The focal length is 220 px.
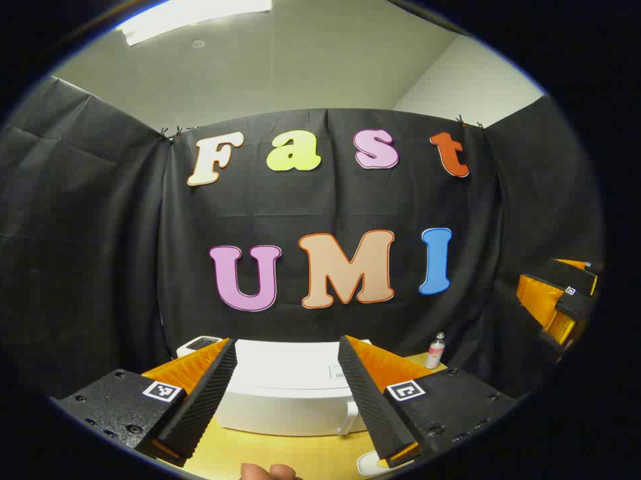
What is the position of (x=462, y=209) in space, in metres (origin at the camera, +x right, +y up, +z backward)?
(0.650, 0.158, -0.803)

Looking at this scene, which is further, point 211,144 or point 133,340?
point 211,144

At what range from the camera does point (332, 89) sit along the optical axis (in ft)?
4.740

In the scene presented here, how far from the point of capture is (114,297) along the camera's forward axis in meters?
0.498

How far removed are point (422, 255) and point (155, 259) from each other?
3.771 ft

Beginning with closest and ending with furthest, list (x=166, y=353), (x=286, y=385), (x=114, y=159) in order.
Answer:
(x=286, y=385) → (x=114, y=159) → (x=166, y=353)

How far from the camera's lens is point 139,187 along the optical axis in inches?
25.97

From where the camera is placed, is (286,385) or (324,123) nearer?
(286,385)

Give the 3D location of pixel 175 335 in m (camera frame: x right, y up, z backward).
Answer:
(-0.648, -0.511, -0.724)

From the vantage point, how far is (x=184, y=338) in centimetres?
72.8

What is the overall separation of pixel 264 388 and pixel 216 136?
1.136m

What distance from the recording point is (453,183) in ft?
2.670

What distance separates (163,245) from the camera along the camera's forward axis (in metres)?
0.767

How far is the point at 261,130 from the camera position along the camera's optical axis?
84.6cm

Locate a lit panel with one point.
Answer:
[192, 17]

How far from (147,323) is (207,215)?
24.97 inches

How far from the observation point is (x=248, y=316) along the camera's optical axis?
74.8 cm

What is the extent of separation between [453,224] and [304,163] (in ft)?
2.266
